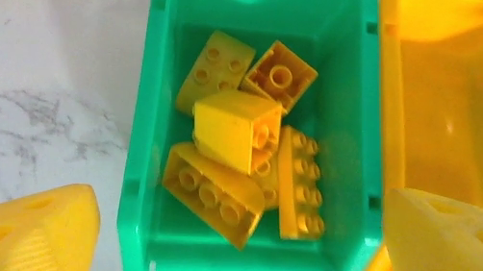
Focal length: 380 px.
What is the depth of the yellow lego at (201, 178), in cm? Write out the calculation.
Physical size ≈ 6.4 cm
Edge pixels: (170, 153), (256, 223)
Size in pixels = sqrt((256 - 170)^2 + (223 - 153)^2) = 111 px
Depth = focal length * physical size / size in pixels = 380 * 6.4 / 111 = 21.9 cm
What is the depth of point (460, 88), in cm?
28.0
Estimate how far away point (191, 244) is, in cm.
21.1
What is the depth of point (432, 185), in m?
0.26
